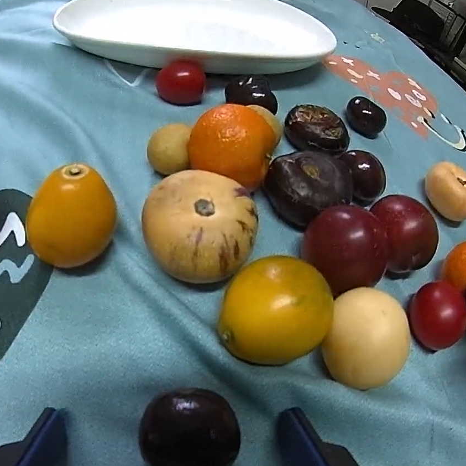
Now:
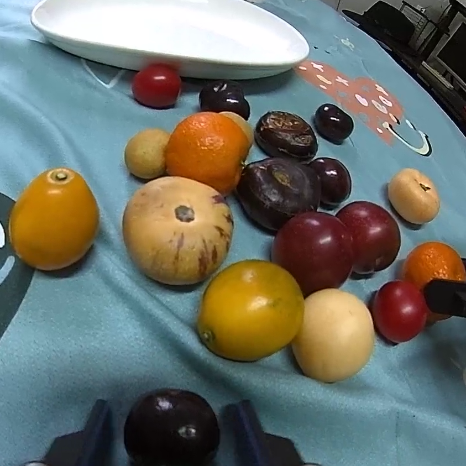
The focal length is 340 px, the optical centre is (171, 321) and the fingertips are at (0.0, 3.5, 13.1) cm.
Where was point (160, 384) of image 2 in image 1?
[178, 386]
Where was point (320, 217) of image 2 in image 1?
[352, 210]
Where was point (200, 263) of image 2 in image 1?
[221, 259]
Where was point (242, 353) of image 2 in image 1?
[266, 356]
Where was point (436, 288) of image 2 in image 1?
out of view
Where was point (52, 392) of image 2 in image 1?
[65, 392]
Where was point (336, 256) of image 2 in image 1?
[368, 252]
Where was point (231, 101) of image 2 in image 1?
[257, 95]
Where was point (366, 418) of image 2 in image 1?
[398, 429]
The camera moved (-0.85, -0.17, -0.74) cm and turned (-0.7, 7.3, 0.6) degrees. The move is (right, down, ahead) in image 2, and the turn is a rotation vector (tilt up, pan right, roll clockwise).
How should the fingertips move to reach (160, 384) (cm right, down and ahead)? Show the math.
Same point in image 1: (178, 386)
Lens distortion: small
Without the rotation = (178, 386) rotated by (0.7, -7.3, -0.6) degrees = (135, 382)
Shift in x = 135 - 160 = -25 px
Pixels from centre = 135 - 171 = -36 px
Depth = (focal length * move right - pixels from centre * move ahead) / shift = (340 * (-0.85) - (-36) * (-0.74)) / (-25) = (-289 - 26.64) / (-25) = -315.64 / (-25) = 12.6 cm
Right of the camera = (x - centre x) * depth / focal length = (160 - 171) * 12.6 / 340 = -0.4 cm
Down from the camera = (y - centre y) * depth / focal length = (384 - 321) * 12.6 / 340 = 2.3 cm
From the fingertips = (right, down, depth) - fingertips = (-0.4, 2.3, 12.6) - (0.0, 3.5, 13.1) = (-0.4, -1.2, -0.5) cm
If I closed now, would that point be between the fingertips? maybe
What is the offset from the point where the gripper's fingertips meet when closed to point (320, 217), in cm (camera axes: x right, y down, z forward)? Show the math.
Same point in image 1: (352, 210)
Lens distortion: too large to triangulate
Depth by eye ≈ 13.5 cm
Right of the camera ≈ 6.6 cm
Down from the camera ≈ -4.6 cm
From the fingertips = (right, down, depth) - fingertips = (6.6, -4.6, 13.5) - (0.0, 3.5, 13.1) = (6.6, -8.1, 0.4) cm
If I closed now, would that point be between the fingertips? no
